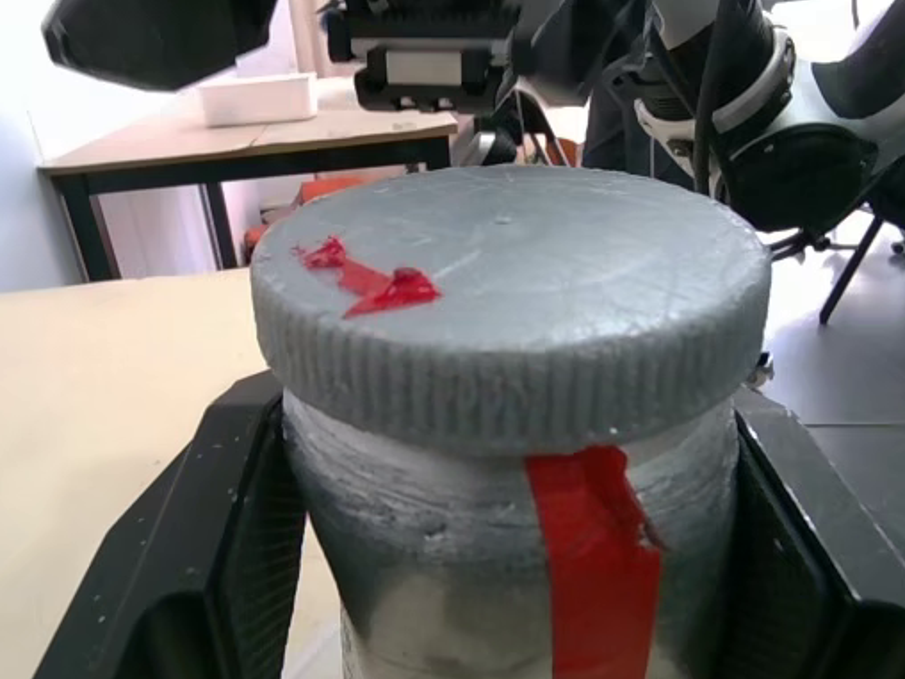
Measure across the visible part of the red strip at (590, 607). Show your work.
Real size ≈ 1.0 cm
Edges: (551, 611), (656, 602)
Size in the image = √((656 - 551)² + (611 - 602)²) = 105 px
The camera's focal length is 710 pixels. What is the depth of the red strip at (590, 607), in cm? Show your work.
Depth = focal length × real size / size in the image = 710 × 1.0 / 105 = 6.8 cm
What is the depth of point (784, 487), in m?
0.067
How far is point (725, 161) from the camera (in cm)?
31.2
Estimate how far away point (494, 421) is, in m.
0.057
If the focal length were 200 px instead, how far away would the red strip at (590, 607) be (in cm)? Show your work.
Depth = focal length × real size / size in the image = 200 × 1.0 / 105 = 1.9 cm
